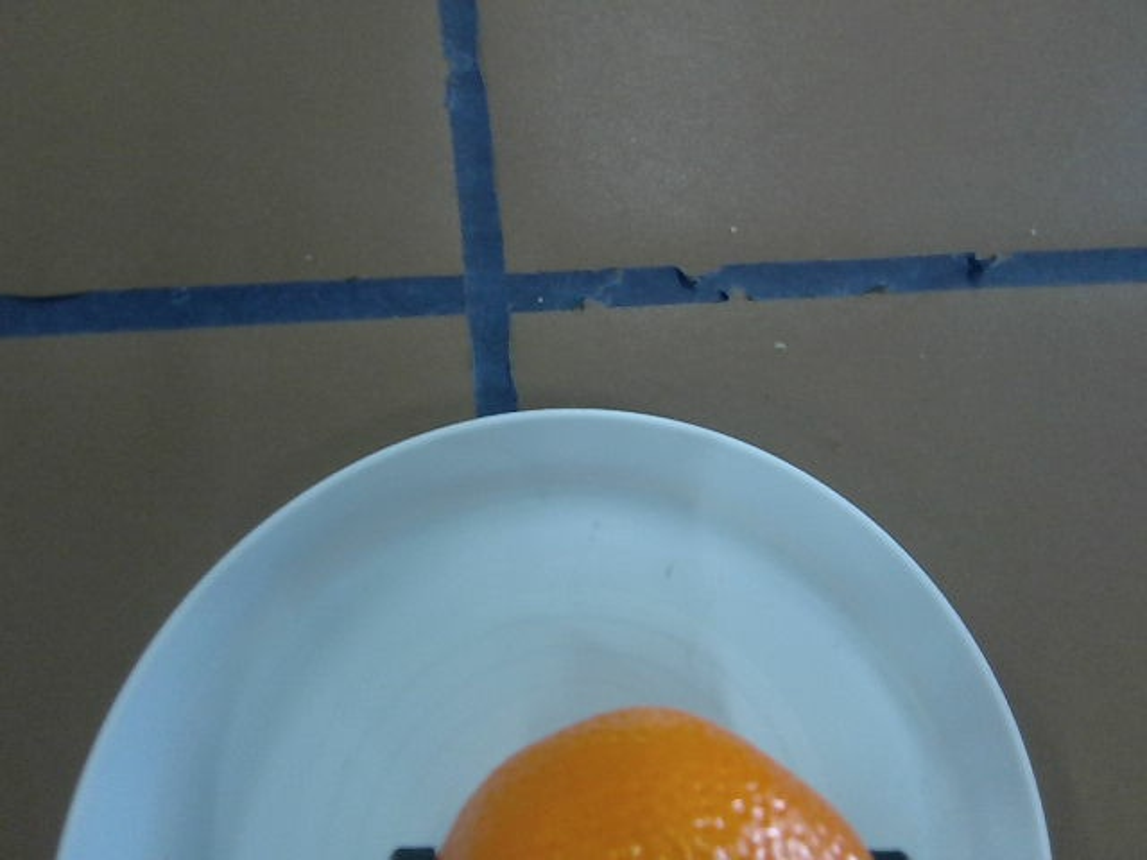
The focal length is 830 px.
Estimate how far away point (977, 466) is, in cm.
20.4
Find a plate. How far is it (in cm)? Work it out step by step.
Pixel: (508, 577)
Opposite edges: (158, 635), (968, 635)
Size in the image = 968 - 158 = 810 px
Physical size ≈ 16.4 cm
Depth = focal length · physical size / size in the image = 830 · 16.4 / 810 = 16.8 cm
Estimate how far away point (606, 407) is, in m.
0.194
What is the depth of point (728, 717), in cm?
18.2
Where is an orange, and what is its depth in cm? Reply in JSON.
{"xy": [638, 783], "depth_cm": 13.6}
